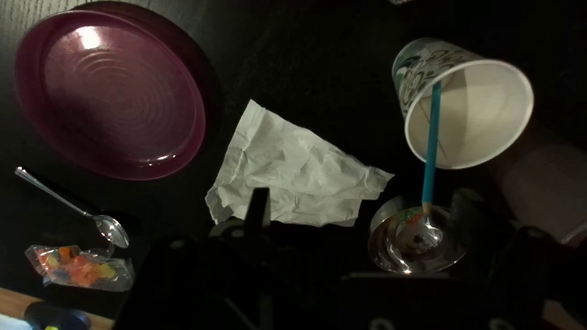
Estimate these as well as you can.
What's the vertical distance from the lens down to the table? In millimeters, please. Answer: 335
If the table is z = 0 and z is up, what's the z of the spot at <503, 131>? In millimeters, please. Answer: 106
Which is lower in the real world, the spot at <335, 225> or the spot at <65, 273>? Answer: spot at <335, 225>
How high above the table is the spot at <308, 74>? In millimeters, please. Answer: 0
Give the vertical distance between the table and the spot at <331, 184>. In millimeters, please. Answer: 21
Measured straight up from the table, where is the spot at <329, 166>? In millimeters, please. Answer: 16
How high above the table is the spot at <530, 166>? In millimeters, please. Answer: 93
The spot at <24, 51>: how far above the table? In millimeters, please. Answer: 21
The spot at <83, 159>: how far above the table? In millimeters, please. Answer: 18
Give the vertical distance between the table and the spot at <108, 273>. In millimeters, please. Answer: 18
